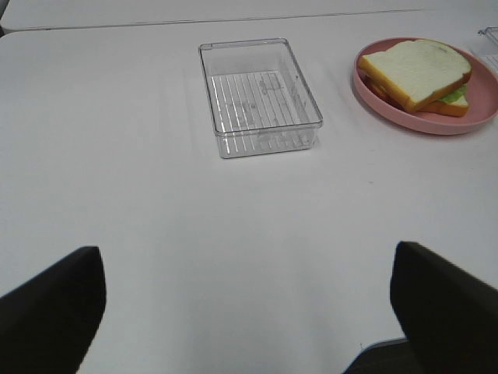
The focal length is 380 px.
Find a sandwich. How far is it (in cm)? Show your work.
Location: (419, 73)
Endpoints: (366, 72), (468, 79)
Apparent size = sqrt((468 - 366)**2 + (79 - 72)**2) = 102 px
True size ~ 14.0 cm
Depth = focal length * true size / apparent size = 380 * 14.0 / 102 = 52.2 cm
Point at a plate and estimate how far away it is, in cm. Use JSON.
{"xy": [481, 95], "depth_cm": 57.0}
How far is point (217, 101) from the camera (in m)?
0.557
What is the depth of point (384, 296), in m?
0.376
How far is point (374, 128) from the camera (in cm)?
53.2
